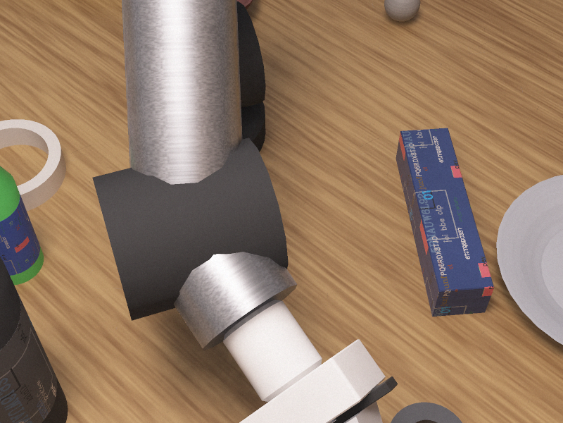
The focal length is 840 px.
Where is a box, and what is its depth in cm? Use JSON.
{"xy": [443, 224], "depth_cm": 71.7}
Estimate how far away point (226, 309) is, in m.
0.495
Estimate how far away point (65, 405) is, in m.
0.650
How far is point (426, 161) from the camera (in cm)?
76.1
